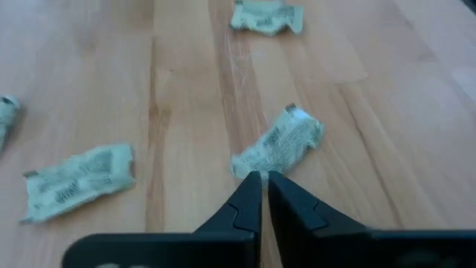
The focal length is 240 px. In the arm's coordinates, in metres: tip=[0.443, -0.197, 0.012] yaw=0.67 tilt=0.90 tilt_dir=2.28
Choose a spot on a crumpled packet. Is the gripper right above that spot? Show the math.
Crumpled packet: pixel (279, 144)
Where the gripper would land: (261, 188)
Gap right in the picture: about 0.010 m
Gap up in the picture: about 0.020 m
Picture right, in the arm's axes = (cos(yaw), sin(yaw)) = (cos(0.67), sin(0.67)) = (0.784, 0.621)
Picture up, in the arm's axes = (-sin(yaw), cos(yaw)) = (-0.621, 0.784)
Move = gap right * picture right + gap up * picture up = 0.010 * (0.784, 0.621) + 0.020 * (-0.621, 0.784) = (-0.005, 0.022) m
New position = tip + move = (0.443, -0.197) + (-0.005, 0.022) = (0.438, -0.175) m
Distance to move = sqrt((-0.005)^2 + 0.022^2) = 0.023 m
Lined up (within 0.02 m)? 0.023 >= 0.02, so no
